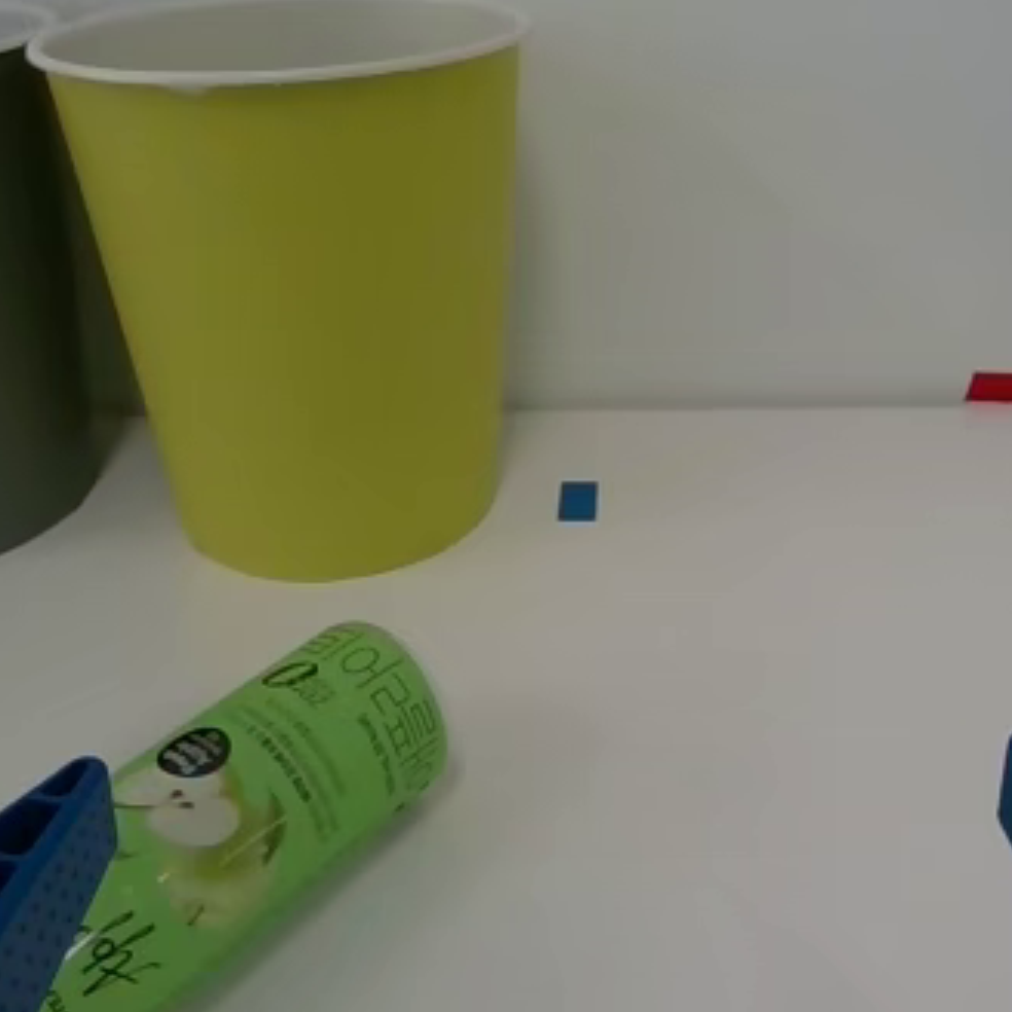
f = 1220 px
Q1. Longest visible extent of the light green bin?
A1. Probably 11 in.

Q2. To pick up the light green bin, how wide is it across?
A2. Roughly 7 in.

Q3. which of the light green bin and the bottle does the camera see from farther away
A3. My answer is the light green bin.

